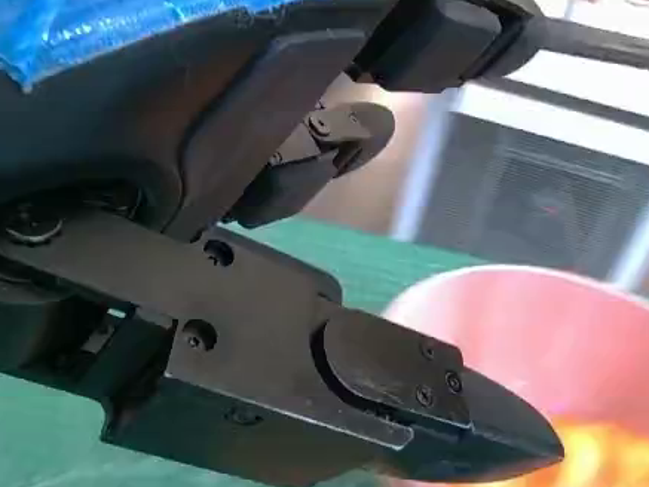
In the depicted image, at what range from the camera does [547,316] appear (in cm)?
32.4

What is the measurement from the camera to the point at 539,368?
0.326 m

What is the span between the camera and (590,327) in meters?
0.317

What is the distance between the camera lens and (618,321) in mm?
309

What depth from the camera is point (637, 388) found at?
301 millimetres

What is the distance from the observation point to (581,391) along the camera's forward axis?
318 mm

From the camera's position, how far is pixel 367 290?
16.98 inches

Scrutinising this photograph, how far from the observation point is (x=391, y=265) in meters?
0.464

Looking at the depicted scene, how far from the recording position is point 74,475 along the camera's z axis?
0.880ft
